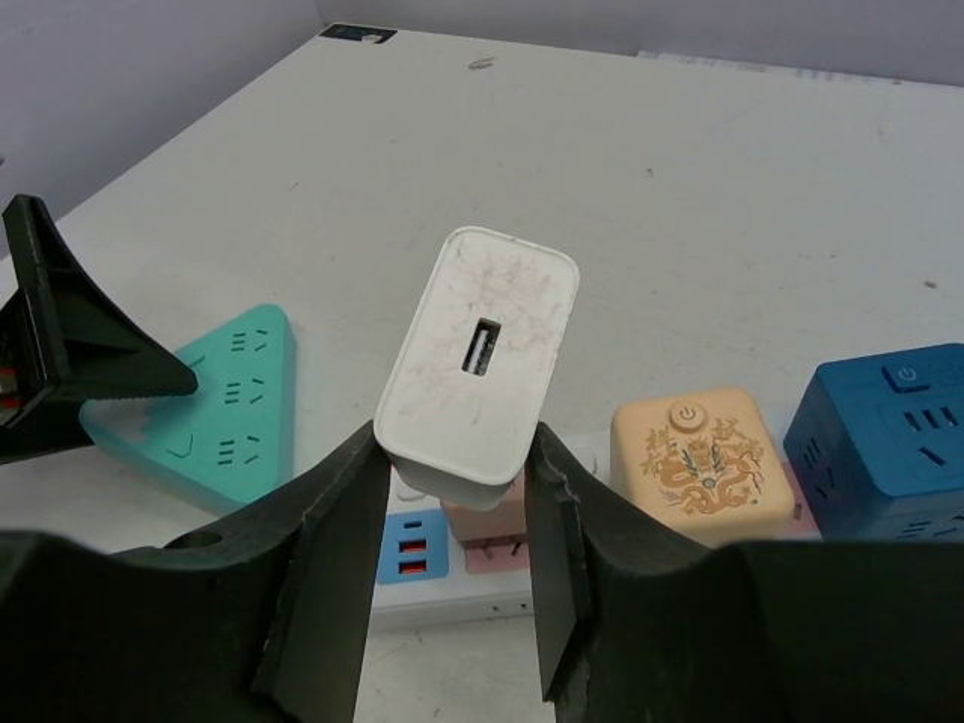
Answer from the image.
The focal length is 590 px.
[INFO] the white charger plug width (millimeters): 31
[INFO] the white charger plug len (millimeters): 58
[INFO] more distant: the tan cube seen at 695,460 or the white power strip seen at 460,595: white power strip
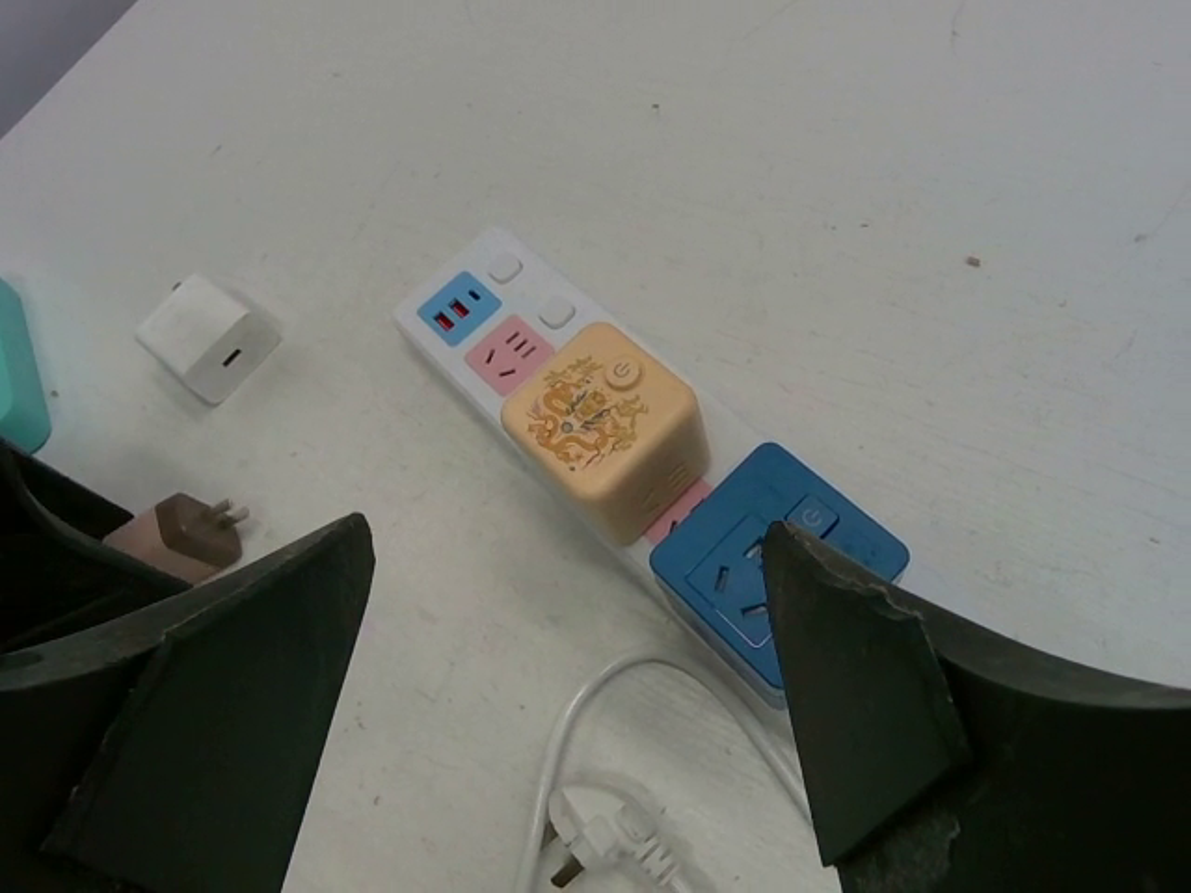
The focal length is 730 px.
[INFO] the tan cube width (millimeters): 71
